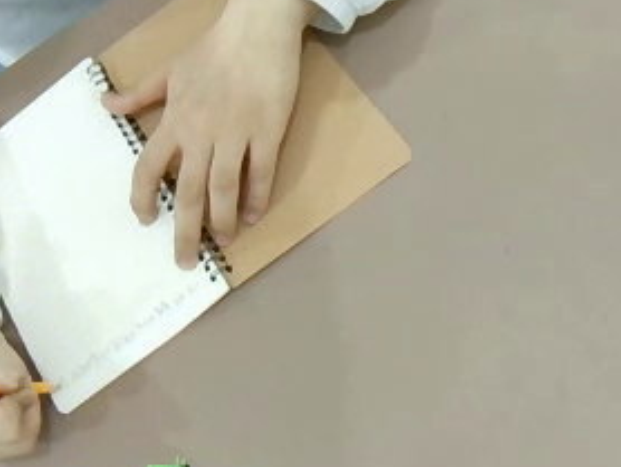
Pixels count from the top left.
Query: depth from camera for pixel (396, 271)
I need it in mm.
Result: Close to 483 mm.
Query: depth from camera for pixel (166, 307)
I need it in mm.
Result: Close to 504 mm.
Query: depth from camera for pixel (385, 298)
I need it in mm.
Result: Close to 480 mm.
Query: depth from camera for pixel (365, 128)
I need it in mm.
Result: Close to 509 mm.
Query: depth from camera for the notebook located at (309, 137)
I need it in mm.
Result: Close to 516 mm.
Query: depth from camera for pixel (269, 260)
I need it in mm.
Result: Close to 500 mm.
